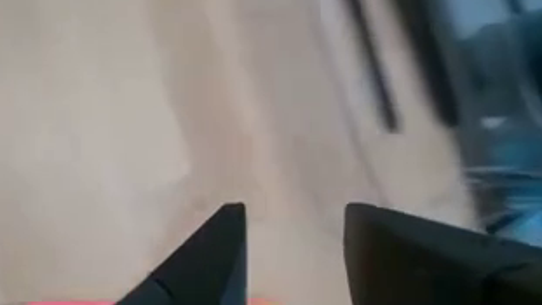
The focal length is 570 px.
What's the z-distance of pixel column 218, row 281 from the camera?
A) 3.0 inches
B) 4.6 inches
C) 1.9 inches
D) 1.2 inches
A)
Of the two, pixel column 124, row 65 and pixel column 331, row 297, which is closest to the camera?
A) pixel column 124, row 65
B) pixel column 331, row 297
A)
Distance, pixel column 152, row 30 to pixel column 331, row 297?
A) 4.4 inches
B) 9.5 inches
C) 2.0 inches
B)
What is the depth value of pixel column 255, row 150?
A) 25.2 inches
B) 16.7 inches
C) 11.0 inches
B)
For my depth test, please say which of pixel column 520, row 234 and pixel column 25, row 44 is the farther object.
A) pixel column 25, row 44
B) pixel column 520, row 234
B)
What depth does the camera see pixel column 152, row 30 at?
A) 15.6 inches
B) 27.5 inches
A)
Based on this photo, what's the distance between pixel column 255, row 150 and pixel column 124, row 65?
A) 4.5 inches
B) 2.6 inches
A)
